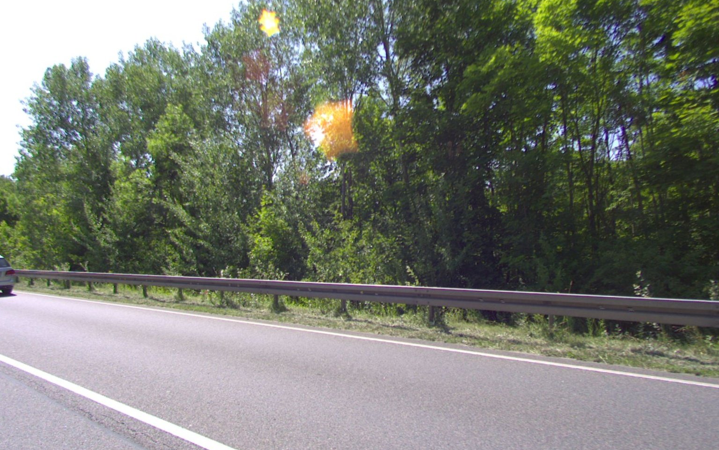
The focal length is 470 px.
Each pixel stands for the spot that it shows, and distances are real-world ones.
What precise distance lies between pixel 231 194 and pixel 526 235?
1136 centimetres

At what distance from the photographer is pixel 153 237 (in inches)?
819

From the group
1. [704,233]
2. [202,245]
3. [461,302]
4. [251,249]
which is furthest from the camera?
[202,245]

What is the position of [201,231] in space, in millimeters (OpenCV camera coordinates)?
(-5501, 218, 16014)

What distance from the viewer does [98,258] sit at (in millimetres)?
20732

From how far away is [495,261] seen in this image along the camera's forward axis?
39.4 ft

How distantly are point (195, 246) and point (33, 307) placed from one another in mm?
6838

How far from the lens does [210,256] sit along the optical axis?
55.6 ft

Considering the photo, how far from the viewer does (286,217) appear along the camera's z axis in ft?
50.4

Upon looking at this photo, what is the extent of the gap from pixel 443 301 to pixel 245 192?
12.6m

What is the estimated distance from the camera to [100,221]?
913 inches

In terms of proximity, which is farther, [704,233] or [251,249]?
[251,249]

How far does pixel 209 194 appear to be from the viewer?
63.2 feet

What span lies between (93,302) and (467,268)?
11496 millimetres

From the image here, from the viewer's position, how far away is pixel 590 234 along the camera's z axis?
12785 millimetres

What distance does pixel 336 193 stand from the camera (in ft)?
72.2

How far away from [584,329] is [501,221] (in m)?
3.41

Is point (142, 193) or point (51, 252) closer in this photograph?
point (142, 193)

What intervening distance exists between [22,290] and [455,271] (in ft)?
46.7

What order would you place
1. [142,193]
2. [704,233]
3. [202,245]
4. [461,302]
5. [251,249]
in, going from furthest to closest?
[142,193]
[202,245]
[251,249]
[704,233]
[461,302]

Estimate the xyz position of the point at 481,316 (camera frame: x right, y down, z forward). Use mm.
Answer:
(2453, 1786, 9502)

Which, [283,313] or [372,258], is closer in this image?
[283,313]

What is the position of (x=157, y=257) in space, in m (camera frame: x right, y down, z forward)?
(-8.48, 1.30, 19.10)
